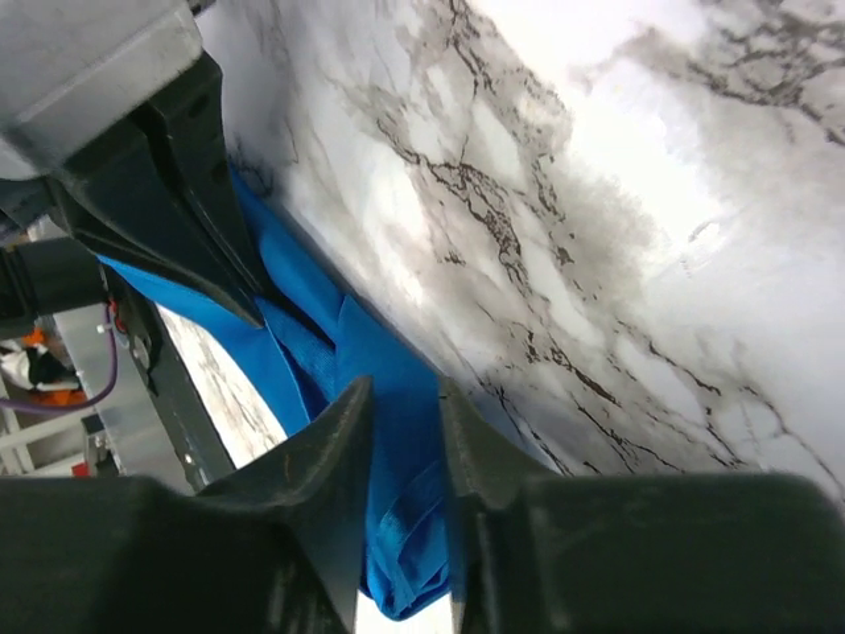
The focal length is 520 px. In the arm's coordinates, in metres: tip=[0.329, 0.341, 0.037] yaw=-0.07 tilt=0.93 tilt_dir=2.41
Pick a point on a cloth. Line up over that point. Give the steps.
Cloth: at (297, 370)
Where the gripper would land: (453, 366)
Offset right in the picture ≈ -0.070 m
Offset up in the picture ≈ -0.019 m
Picture right, in the arm's axes = (cos(yaw), sin(yaw)) = (cos(-0.07), sin(-0.07)) = (0.998, -0.070)
Picture up, in the arm's axes = (-sin(yaw), cos(yaw)) = (0.070, 0.998)
Move = offset right × picture right + offset up × picture up = -0.070 × (0.998, -0.070) + (-0.019) × (0.070, 0.998) = (-0.071, -0.014) m
Goal = tip + move = (0.329, 0.341) + (-0.071, -0.014) = (0.258, 0.327) m
Distance to move = √((-0.071)² + (-0.014)²) = 0.072 m
Lined up before moving (within 0.02 m)? 0.072 ≥ 0.02, so no
